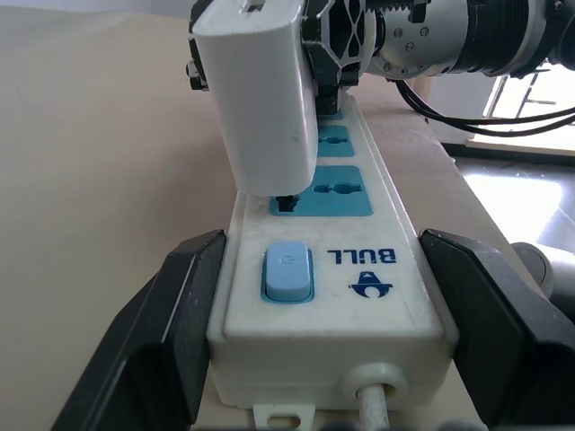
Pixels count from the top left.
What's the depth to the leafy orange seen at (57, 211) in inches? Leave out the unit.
not in frame
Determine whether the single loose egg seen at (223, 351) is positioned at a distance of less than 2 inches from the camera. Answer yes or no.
not in the image
Give the pixel coordinates of the power strip.
(332, 268)
Please report the distance between the lens and point (450, 335). In inches, please. Leave out the unit.
3.0
